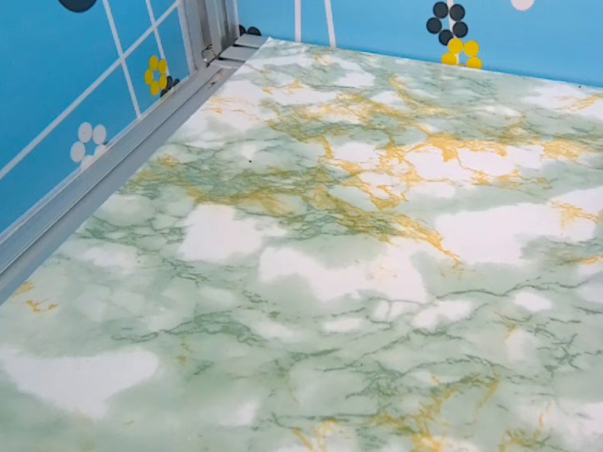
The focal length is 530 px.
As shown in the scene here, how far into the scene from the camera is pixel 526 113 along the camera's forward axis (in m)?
0.37

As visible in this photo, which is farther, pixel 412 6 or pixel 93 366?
pixel 412 6

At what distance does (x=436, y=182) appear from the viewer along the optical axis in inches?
12.30

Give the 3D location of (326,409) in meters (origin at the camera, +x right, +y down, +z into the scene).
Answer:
(0.012, 0.067, 0.217)

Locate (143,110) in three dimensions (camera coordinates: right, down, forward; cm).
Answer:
(-12.1, -8.9, 45.4)

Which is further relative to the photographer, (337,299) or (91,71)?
(91,71)

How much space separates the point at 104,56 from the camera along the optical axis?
1.317ft

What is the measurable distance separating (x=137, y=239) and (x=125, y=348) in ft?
0.21

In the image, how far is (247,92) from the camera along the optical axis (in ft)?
1.32

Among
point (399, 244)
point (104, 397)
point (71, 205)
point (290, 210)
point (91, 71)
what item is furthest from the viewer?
point (91, 71)

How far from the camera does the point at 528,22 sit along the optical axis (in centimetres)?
41.8

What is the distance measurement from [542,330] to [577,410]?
38mm

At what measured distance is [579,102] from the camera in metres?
0.37

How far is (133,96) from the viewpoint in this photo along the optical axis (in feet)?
1.45

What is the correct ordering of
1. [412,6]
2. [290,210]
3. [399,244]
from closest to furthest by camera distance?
[399,244] < [290,210] < [412,6]

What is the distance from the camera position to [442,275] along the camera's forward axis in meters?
0.26

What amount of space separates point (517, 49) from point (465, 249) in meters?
0.25

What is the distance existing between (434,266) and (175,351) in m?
0.12

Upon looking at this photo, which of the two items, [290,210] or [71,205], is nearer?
[290,210]

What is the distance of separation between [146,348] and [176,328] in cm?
1.3

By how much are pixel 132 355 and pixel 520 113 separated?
0.29 metres

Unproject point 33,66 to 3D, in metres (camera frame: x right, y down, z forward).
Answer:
(-0.154, -0.091, 0.350)

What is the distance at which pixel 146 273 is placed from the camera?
27.8cm
